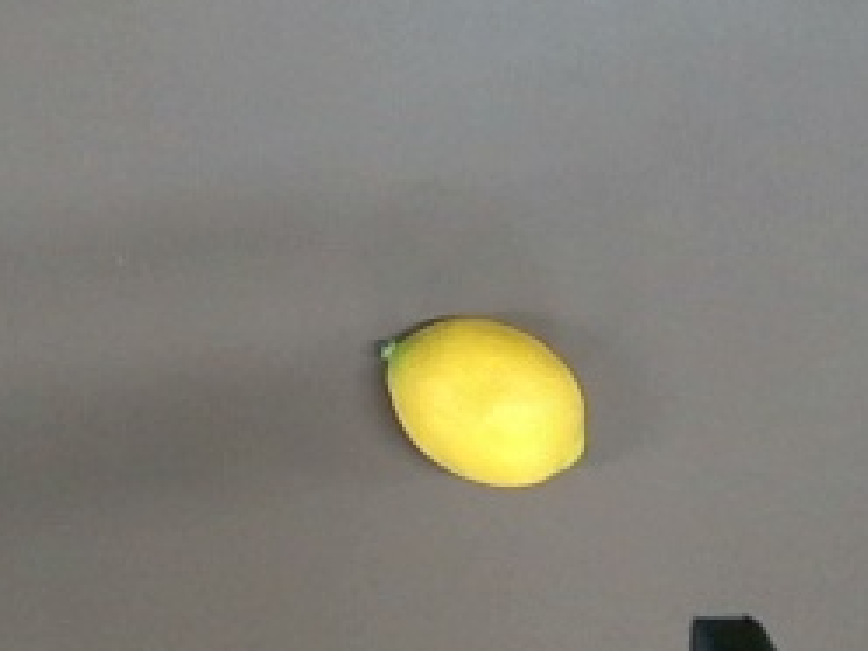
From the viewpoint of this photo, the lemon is fifty-five centimetres away.
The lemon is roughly eight centimetres across.
